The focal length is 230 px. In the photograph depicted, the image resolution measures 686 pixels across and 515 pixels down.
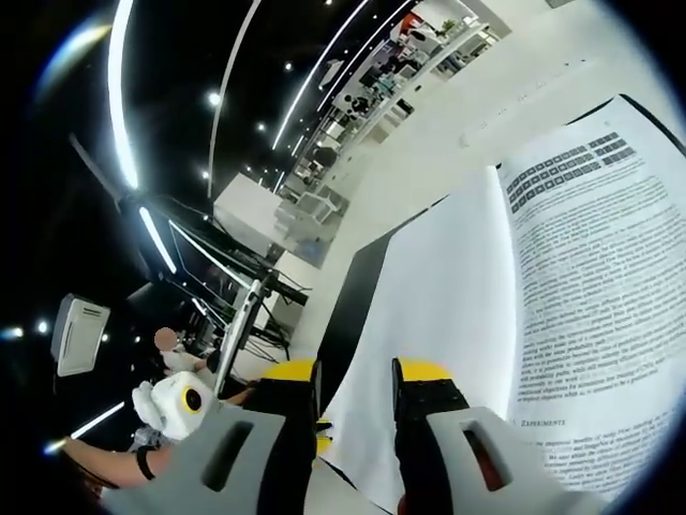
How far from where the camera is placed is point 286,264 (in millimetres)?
1901

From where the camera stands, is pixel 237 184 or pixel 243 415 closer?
pixel 243 415

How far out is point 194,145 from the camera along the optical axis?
2481 millimetres

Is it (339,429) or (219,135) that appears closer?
(339,429)

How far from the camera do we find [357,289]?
0.336m

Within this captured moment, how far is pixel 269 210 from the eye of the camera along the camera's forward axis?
4.255 metres

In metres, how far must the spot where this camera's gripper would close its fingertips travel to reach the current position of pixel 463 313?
0.082

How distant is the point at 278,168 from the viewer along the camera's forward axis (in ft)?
15.246

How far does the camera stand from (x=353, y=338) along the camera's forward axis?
0.269m

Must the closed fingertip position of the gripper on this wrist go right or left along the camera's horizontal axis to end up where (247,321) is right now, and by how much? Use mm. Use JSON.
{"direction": "left", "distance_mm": 221}

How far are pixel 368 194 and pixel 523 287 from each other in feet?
1.743

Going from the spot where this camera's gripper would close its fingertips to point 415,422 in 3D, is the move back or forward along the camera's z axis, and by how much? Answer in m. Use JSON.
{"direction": "back", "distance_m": 0.066}

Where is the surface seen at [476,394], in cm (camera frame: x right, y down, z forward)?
(7.2, 7.5, 9.9)

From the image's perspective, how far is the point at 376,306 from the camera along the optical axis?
26.3 cm

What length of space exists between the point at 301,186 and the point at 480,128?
4686 millimetres

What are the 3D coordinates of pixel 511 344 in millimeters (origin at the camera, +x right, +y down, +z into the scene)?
(89, 46, 97)

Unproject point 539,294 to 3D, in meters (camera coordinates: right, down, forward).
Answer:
(0.107, 0.018, 0.095)

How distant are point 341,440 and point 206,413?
0.138 metres

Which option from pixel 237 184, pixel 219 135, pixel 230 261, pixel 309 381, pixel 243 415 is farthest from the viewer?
pixel 237 184

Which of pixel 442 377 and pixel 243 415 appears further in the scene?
pixel 442 377

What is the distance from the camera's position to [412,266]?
0.790ft

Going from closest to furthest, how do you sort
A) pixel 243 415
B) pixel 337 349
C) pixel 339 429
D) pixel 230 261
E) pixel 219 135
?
pixel 243 415 < pixel 339 429 < pixel 337 349 < pixel 230 261 < pixel 219 135

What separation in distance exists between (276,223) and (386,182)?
400.8cm

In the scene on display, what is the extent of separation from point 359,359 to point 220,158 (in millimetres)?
4523

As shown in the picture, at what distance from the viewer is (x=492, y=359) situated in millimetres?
104

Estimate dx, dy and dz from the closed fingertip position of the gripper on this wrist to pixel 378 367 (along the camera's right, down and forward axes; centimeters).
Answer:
(2.2, 3.7, 7.1)

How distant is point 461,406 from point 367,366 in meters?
0.160
